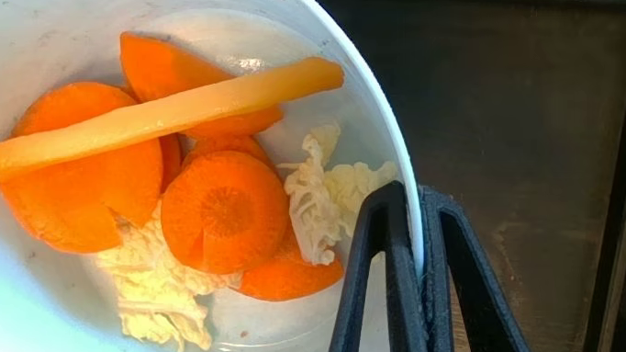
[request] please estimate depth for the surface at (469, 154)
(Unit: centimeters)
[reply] 20.0 cm
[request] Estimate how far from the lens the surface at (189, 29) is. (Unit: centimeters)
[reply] 16.3 cm
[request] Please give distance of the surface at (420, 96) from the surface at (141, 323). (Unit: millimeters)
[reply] 116 mm
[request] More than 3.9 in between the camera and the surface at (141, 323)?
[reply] yes
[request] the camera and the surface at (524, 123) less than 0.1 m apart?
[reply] no
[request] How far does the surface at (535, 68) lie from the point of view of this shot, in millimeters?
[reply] 193 mm
